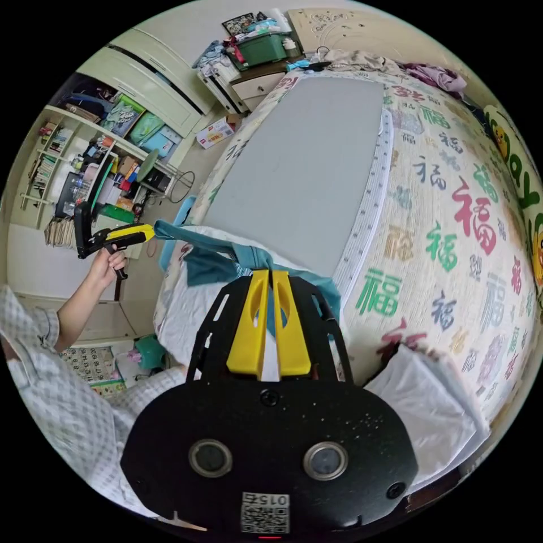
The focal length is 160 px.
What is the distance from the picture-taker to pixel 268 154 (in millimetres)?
429

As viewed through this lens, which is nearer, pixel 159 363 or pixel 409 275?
pixel 409 275

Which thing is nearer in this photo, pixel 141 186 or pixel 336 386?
pixel 336 386

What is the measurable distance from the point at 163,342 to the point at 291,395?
2.194 ft

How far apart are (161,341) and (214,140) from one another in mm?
1768

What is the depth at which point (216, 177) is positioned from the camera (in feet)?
1.743

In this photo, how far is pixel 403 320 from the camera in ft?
0.882

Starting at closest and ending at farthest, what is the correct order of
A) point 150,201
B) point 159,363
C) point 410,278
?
point 410,278 → point 159,363 → point 150,201

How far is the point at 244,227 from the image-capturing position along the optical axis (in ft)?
1.395

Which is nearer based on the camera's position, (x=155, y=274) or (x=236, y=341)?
(x=236, y=341)

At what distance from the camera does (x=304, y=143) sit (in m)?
0.389

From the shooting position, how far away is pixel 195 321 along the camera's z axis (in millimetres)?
453

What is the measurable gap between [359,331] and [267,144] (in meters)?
0.618

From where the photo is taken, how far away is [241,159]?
0.468 metres

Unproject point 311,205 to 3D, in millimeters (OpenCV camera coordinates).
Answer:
(94, -172, 363)

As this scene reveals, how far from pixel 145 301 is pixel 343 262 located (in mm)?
2003

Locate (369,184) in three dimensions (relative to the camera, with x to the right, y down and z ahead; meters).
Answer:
(0.238, -0.224, 0.315)

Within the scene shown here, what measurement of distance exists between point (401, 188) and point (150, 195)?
2.621 metres

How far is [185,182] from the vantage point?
1355mm

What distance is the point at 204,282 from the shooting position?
444 millimetres

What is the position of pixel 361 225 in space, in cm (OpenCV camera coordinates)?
(19.8, -11.2, 31.8)

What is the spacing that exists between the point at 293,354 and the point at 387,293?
1.076 feet

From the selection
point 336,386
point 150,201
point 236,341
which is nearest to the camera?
point 336,386
